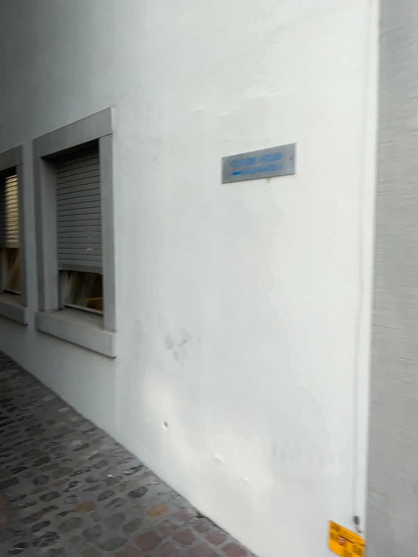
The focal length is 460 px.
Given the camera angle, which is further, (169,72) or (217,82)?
(169,72)

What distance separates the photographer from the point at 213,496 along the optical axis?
213cm

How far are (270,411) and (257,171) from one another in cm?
94

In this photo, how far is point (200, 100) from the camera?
2.05 meters

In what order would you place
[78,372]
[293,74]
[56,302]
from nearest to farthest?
[293,74], [78,372], [56,302]

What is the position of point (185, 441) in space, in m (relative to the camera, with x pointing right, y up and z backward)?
(-0.12, -0.81, -2.28)

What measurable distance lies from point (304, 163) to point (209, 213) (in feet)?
1.81

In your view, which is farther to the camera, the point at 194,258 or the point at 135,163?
the point at 135,163

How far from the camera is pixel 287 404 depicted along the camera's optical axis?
1757 millimetres

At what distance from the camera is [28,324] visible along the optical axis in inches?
151

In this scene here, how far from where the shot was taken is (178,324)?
2266 millimetres

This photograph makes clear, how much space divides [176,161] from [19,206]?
2091mm

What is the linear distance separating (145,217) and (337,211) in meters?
1.18

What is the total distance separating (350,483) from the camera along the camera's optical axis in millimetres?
1558

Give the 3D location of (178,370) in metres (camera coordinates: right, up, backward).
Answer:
(-0.15, -0.46, -2.29)

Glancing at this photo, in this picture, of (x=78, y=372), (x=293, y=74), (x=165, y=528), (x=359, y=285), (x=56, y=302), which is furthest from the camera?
(x=56, y=302)

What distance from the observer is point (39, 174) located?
3.56 metres

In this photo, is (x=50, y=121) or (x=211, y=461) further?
(x=50, y=121)

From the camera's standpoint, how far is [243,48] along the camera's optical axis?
1.83 m

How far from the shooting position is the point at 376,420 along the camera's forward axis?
1.47m

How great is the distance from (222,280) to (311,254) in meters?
0.49

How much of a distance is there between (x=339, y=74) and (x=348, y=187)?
370mm

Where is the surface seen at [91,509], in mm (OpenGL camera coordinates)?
(-560, -1098, -2188)
